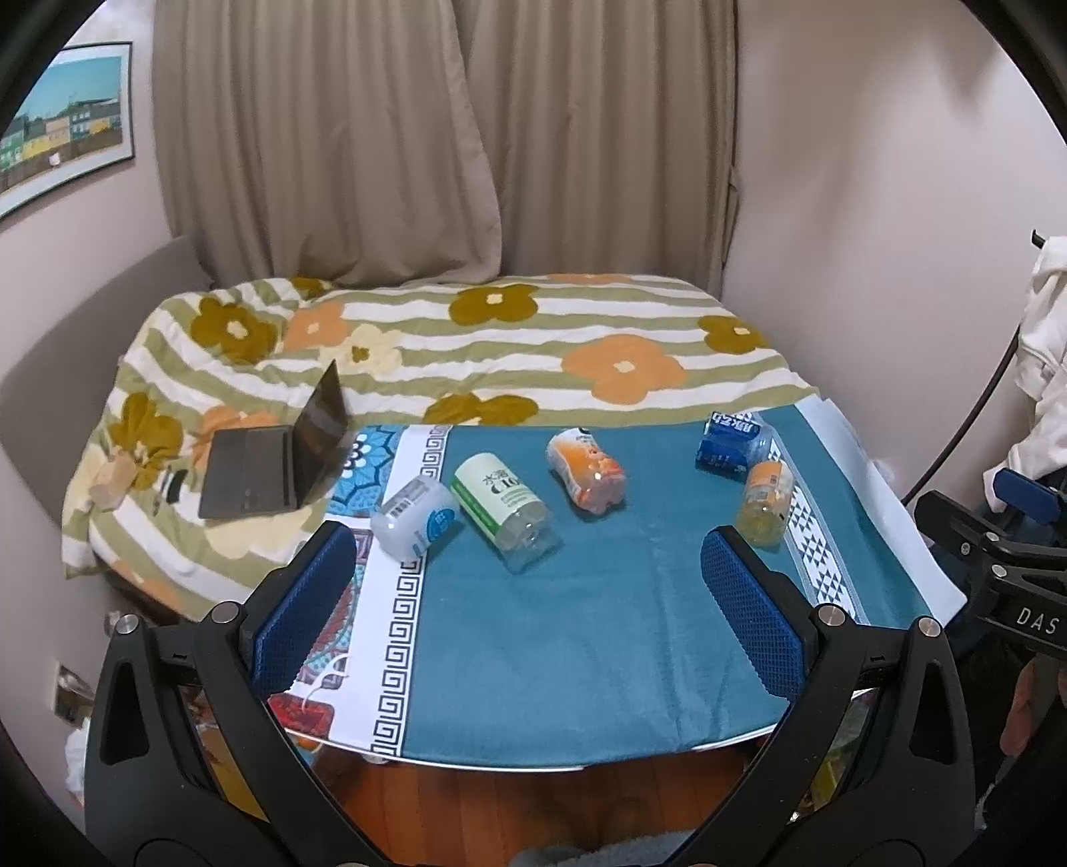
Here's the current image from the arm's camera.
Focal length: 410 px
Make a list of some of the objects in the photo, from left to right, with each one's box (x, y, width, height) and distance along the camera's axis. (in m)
1. floral striped bedding: [62, 275, 752, 345]; 1.015 m
2. black laptop: [199, 363, 149, 156]; 0.714 m
3. clear plastic bottle: [369, 476, 90, 86]; 0.354 m
4. clear plastic bottle: [450, 453, 110, 120]; 0.363 m
5. beige curtain: [455, 0, 281, 295]; 1.175 m
6. clear plastic bottle: [546, 427, 80, 89]; 0.399 m
7. blue labeled plastic bottle: [696, 411, 78, 67]; 0.435 m
8. clear plastic bottle: [735, 460, 59, 88]; 0.359 m

